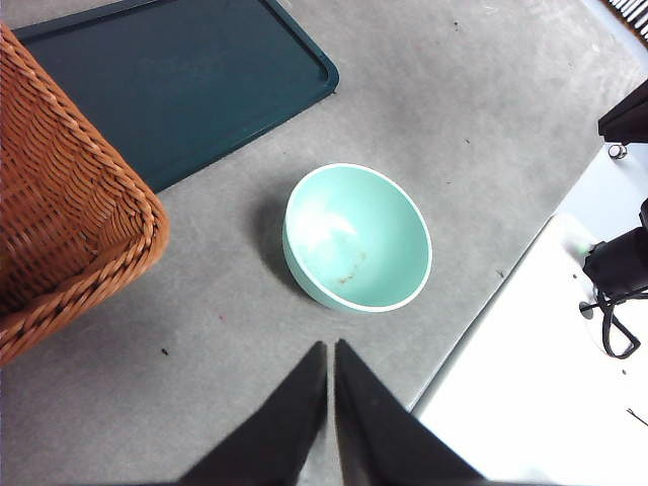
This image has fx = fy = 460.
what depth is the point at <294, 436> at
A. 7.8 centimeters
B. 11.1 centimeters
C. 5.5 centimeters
A
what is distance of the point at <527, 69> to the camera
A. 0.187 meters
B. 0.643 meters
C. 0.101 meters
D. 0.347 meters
B
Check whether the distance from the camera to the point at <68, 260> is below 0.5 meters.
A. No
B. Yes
B
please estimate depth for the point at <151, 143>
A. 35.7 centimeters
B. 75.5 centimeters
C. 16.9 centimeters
A
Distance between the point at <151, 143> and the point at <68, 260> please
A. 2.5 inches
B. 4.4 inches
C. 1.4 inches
B
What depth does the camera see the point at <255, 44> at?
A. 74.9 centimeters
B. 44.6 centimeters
B
